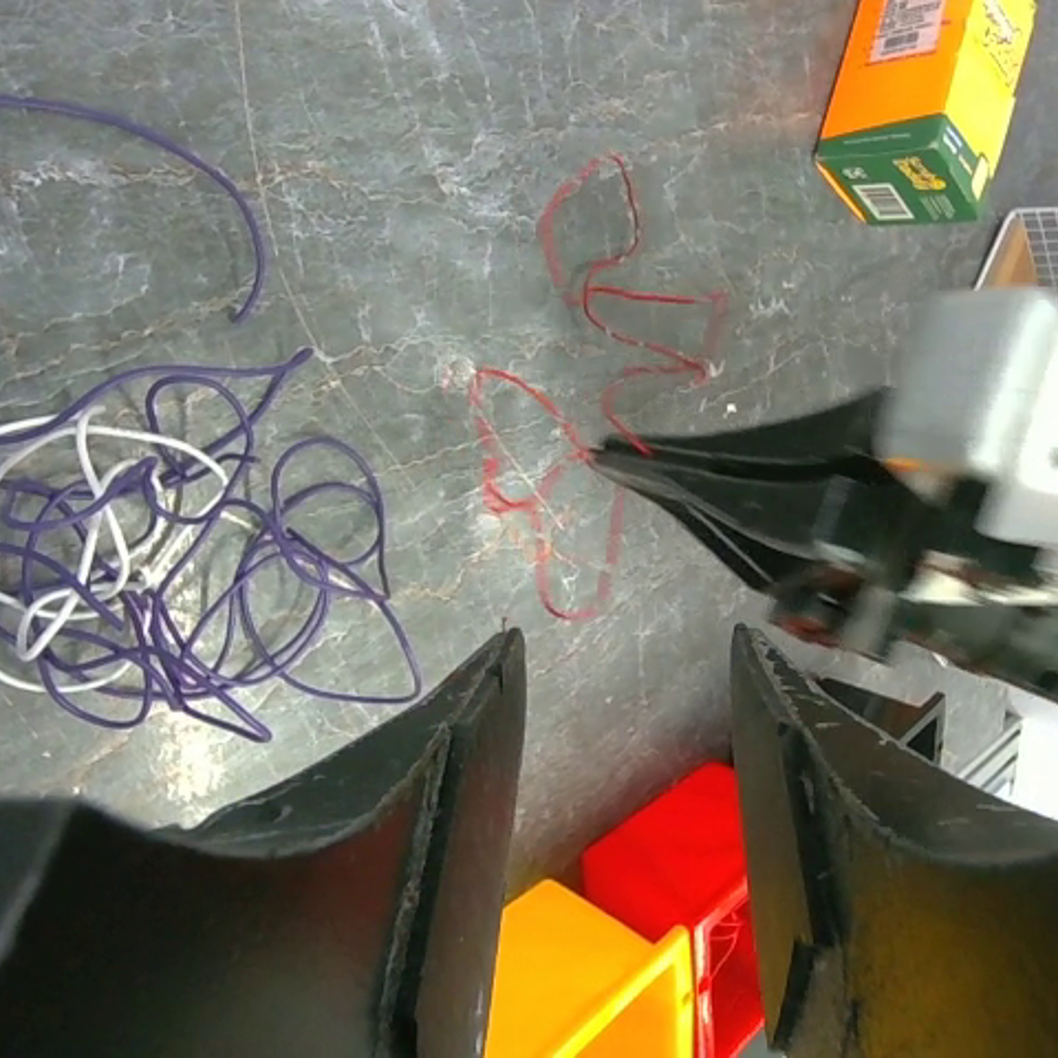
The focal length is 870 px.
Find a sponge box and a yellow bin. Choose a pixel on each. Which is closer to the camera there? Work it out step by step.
Sponge box: pixel (915, 126), depth ~ 41.1 cm
Yellow bin: pixel (583, 986), depth ~ 32.9 cm
Comparison: 32.9 < 41.1
Closer: yellow bin
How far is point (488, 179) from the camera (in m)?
0.30
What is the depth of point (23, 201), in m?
0.21
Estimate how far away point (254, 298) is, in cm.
24.6
